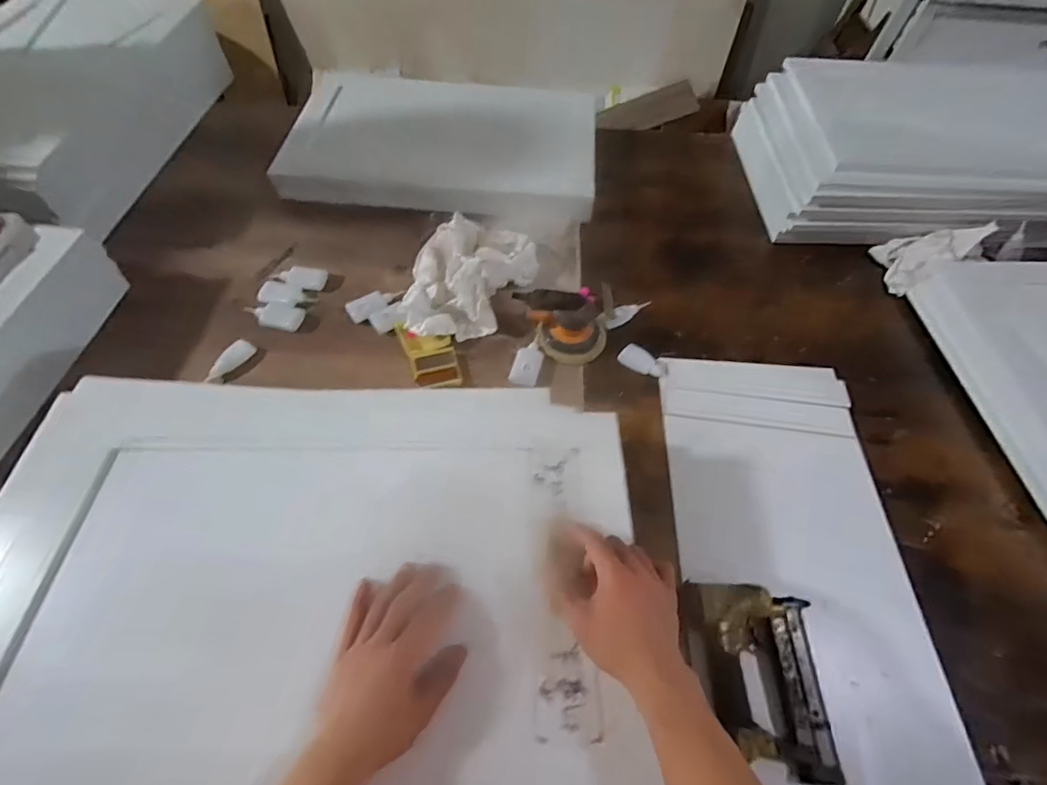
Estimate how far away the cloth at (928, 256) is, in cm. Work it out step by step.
Edge pixels: (883, 280), (998, 225)
Real size ≈ 24.2 cm
Size in pixels = √((998 − 883)² + (280 − 225)²) = 127 px
Focal length ≈ 460 px
Distance = focal length × real size / size in pixels = 460 × 24.2 / 127 = 87.7 cm
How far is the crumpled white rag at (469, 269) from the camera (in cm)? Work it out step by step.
Edge pixels: (463, 215), (421, 335)
Real size ≈ 22.8 cm
Size in pixels = √((463 − 421)² + (335 − 215)²) = 127 px
Distance = focal length × real size / size in pixels = 460 × 22.8 / 127 = 82.6 cm
